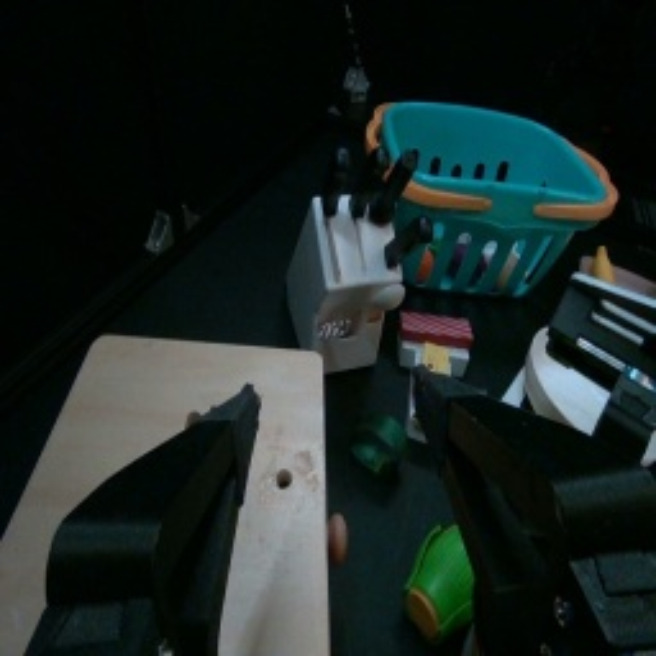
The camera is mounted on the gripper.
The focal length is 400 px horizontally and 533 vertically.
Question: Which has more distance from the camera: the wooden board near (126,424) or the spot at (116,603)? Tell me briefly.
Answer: Looks like the wooden board near (126,424).

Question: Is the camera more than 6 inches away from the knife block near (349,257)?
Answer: Yes.

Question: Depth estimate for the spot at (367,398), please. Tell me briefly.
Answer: The camera is 14.1 inches from the spot at (367,398).

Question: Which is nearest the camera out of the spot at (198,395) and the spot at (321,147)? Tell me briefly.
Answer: The spot at (198,395), it seems.

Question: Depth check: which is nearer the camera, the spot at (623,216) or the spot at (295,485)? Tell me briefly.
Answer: The closer one is the spot at (295,485).

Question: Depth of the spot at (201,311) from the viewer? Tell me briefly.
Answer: Looks like 15.8 inches.

